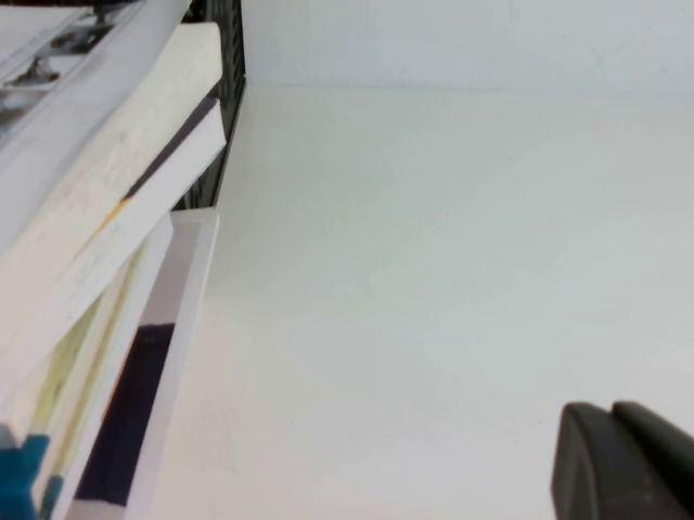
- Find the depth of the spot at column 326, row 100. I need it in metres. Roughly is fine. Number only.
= 0.55
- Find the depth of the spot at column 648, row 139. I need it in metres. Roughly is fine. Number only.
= 0.52
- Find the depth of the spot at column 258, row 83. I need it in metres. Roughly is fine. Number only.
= 0.57
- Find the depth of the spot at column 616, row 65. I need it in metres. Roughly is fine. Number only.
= 0.56
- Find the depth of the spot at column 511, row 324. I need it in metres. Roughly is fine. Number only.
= 0.36
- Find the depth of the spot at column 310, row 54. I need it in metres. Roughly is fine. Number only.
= 0.55
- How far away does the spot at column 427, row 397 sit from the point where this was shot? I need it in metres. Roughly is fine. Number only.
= 0.32
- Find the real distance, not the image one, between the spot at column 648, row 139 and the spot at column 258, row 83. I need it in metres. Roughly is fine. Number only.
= 0.32
